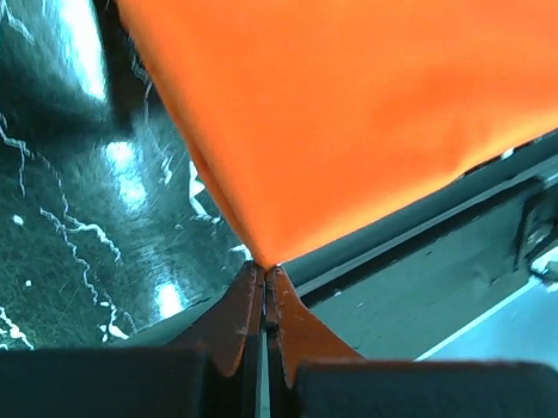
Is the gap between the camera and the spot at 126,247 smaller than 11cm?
no

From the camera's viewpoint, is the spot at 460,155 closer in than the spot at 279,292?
no

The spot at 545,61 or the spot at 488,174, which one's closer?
the spot at 545,61

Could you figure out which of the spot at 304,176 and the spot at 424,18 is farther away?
the spot at 424,18

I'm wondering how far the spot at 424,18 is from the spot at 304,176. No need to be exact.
about 9cm

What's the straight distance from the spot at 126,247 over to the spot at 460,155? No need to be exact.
about 15cm

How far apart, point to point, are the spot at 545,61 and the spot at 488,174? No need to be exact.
about 18cm

